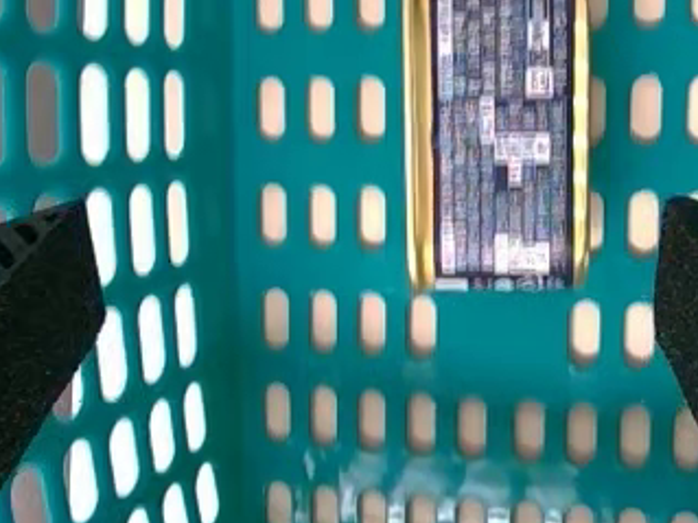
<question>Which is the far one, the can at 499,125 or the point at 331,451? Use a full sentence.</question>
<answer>Checking the can at 499,125 against the point at 331,451, the farther from the camera turns out to be the point at 331,451.</answer>
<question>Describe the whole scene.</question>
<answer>The camera looks down into a plastic basket with rows of rounded slots in its bottom and side. A shiny packaged item covered in small printed text lies inside near the top of the view. Dark gripper fingers show at the left and right edges.</answer>
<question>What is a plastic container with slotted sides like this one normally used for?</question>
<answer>It is normally used for holding and carrying items.</answer>
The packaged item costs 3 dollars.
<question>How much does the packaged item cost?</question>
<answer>3 dollars</answer>
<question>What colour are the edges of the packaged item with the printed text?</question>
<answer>Shiny gold</answer>
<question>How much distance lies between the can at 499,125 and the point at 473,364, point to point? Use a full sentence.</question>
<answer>The distance separating the can at 499,125 and the point at 473,364 is roughly 101 millimeters.</answer>
